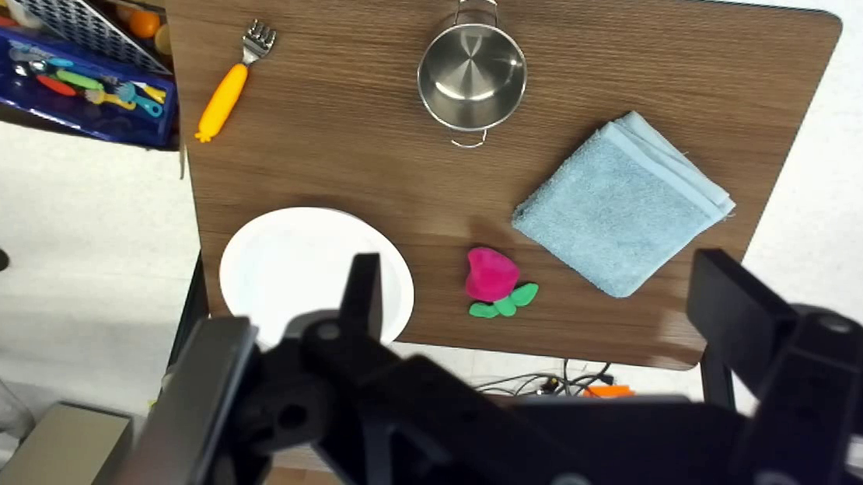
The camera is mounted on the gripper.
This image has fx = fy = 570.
Estimate the metal pot @ 472,76's real width, not how big it looks in the image.
[a] 25.3 centimeters
[b] 15.9 centimeters
[c] 10.0 centimeters
[d] 40.2 centimeters
Answer: c
Edge to edge, how wide is the folded blue towel @ 626,206?
[a] 16.6 centimeters
[b] 9.4 centimeters
Answer: a
Nearer to camera: the tulip plush toy @ 493,275, or the metal pot @ 472,76?
[a] the metal pot
[b] the tulip plush toy
Answer: a
Of the white bowl @ 291,259 and the orange-handled fork @ 225,95, which one is farther from the camera?
[a] the white bowl
[b] the orange-handled fork
Answer: a
